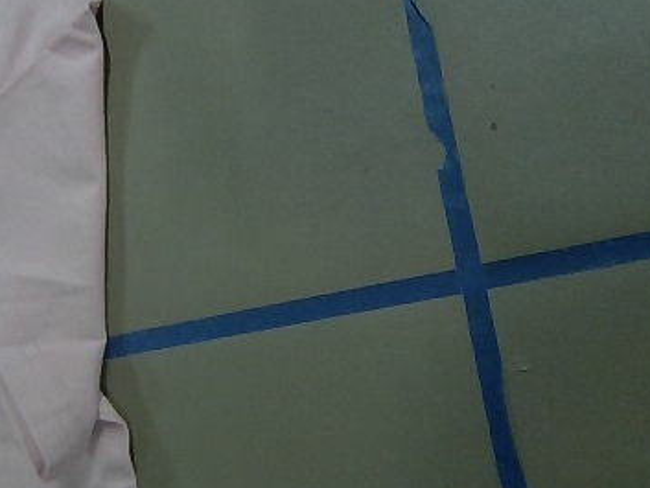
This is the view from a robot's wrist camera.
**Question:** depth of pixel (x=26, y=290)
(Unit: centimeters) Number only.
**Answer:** 39.0

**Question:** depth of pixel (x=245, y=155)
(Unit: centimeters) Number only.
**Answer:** 37.1

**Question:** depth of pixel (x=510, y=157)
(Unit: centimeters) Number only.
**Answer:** 33.5

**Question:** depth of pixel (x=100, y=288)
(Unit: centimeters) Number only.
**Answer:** 38.6

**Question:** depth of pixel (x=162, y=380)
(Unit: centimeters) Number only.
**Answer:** 37.9

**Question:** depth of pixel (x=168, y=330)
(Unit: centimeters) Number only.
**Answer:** 37.9

